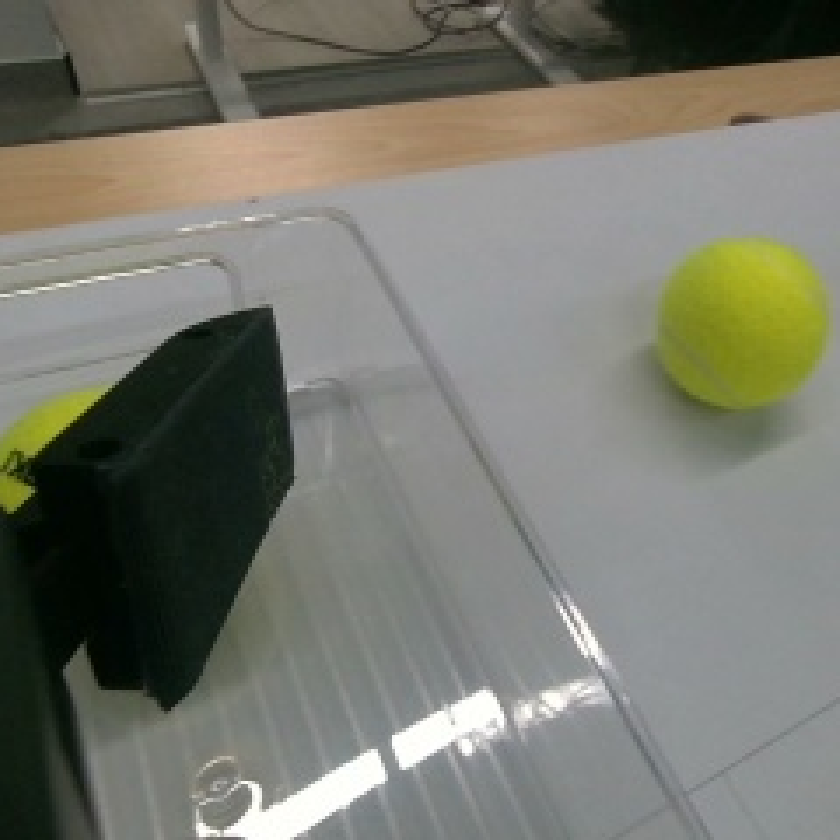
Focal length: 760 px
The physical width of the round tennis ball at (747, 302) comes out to 6.1 cm.
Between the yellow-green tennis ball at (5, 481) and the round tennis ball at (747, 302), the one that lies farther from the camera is the round tennis ball.
